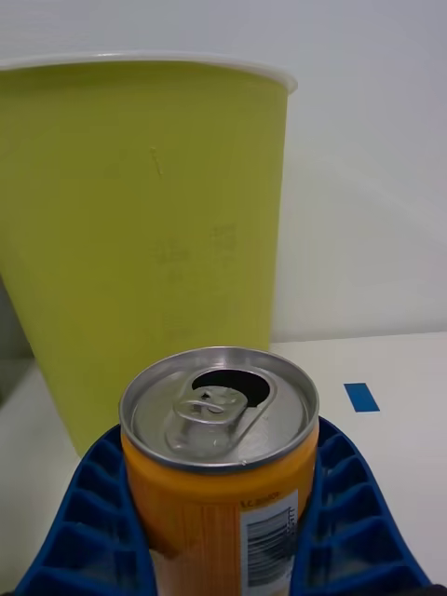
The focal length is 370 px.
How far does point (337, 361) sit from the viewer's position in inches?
13.80

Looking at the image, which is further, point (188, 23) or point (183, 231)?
point (188, 23)

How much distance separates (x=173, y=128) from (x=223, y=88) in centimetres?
2.7

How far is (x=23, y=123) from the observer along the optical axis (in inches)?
5.55

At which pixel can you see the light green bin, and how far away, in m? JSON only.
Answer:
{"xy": [141, 234], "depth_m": 0.165}

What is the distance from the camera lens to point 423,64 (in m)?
0.301

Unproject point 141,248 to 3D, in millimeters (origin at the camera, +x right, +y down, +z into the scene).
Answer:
(-37, -23, 168)

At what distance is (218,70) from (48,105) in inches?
2.64

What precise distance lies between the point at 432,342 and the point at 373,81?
25.2 cm

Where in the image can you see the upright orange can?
[220,465]

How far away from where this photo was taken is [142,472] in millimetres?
89

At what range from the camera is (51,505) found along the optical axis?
22.3 cm

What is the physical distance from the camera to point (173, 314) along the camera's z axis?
187 millimetres

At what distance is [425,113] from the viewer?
0.315 meters

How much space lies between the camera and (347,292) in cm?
38.3

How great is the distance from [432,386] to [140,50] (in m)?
0.369

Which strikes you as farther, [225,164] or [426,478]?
[426,478]

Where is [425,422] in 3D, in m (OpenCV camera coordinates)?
(0.149, 0.091, 0.267)

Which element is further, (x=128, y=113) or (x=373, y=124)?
(x=373, y=124)
